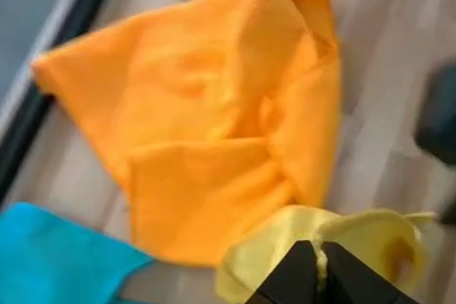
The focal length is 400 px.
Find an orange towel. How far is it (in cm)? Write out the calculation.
Location: (195, 89)
Endpoints: (107, 168), (338, 76)
Size in the image = √((338 − 107)² + (168 − 76)²) = 249 px
True size ≈ 23.1 cm
Distance = focal length × true size / size in the image = 400 × 23.1 / 249 = 37.1 cm
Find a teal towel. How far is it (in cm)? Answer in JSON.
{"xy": [36, 275], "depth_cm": 31.9}
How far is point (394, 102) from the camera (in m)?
0.393
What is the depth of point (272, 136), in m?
0.363
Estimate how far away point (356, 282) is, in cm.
7.8
